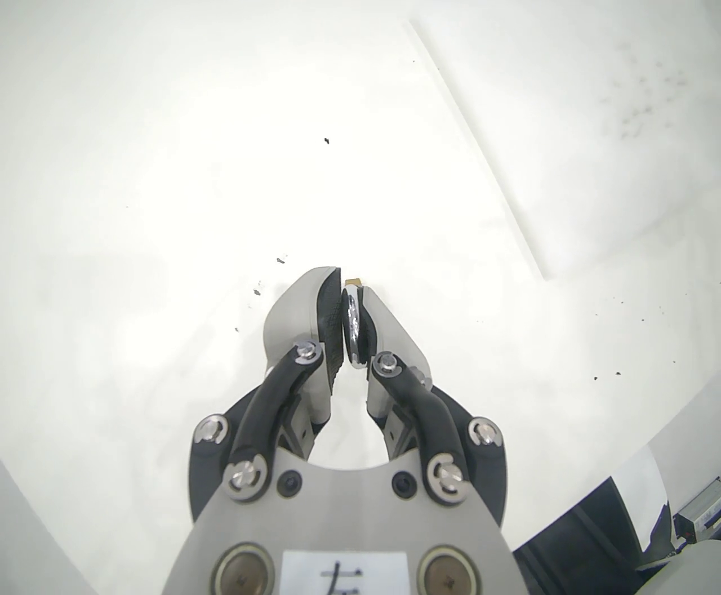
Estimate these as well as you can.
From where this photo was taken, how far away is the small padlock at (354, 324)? Around 122mm.
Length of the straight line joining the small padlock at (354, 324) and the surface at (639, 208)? Around 229mm.
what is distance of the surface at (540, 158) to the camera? Around 172mm.
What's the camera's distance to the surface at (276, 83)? Around 159mm.
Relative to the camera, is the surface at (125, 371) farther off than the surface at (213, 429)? Yes.
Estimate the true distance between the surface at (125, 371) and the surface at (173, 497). Around 84mm.
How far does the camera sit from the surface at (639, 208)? Around 179mm.
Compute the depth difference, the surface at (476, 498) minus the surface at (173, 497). Around -93mm.
